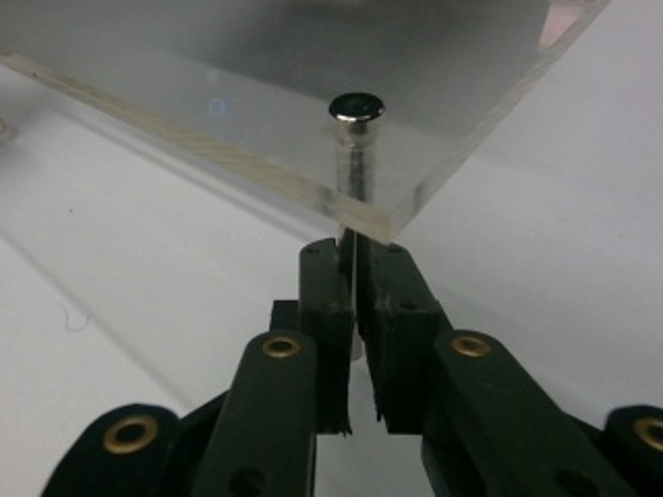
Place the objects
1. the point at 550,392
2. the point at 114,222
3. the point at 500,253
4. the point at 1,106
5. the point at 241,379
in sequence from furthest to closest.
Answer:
1. the point at 1,106
2. the point at 114,222
3. the point at 500,253
4. the point at 550,392
5. the point at 241,379

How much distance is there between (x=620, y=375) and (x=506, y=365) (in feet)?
0.20

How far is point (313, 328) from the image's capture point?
7.6cm

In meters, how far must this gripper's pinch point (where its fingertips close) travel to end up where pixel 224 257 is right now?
0.05

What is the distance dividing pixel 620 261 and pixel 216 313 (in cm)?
11.5

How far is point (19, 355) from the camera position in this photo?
142mm

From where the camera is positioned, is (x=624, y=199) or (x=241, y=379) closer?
(x=241, y=379)

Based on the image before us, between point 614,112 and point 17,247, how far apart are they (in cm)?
22.4

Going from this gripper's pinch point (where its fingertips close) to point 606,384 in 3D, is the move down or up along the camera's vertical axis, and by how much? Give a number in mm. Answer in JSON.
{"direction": "down", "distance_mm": 25}

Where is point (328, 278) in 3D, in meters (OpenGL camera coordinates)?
(-0.001, -0.006, -0.086)

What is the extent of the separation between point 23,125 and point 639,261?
0.881 ft

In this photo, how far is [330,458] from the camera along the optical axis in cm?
10.9

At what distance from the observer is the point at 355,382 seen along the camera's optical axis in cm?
9.7

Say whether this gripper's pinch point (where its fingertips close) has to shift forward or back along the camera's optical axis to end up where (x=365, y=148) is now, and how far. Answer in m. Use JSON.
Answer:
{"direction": "back", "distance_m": 0.031}

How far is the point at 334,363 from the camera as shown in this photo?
7.7cm

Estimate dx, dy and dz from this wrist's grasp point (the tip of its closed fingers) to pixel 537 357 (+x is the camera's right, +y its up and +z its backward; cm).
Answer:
(4.7, -2.1, -0.1)

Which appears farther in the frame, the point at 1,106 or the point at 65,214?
the point at 1,106

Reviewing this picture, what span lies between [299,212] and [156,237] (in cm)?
5.3

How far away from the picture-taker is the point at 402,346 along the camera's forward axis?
7.4 cm

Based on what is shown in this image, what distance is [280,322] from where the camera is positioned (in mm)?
84

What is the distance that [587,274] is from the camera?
0.12 metres

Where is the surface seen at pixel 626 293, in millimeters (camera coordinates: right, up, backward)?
(76, -12, -119)

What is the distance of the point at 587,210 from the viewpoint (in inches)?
5.31

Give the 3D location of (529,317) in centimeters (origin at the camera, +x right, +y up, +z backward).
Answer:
(5.2, -1.8, -12.0)

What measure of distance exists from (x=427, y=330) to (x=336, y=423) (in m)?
0.02

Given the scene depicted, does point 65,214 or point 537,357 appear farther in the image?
point 65,214

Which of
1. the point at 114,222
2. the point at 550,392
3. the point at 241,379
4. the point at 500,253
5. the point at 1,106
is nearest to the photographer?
the point at 241,379
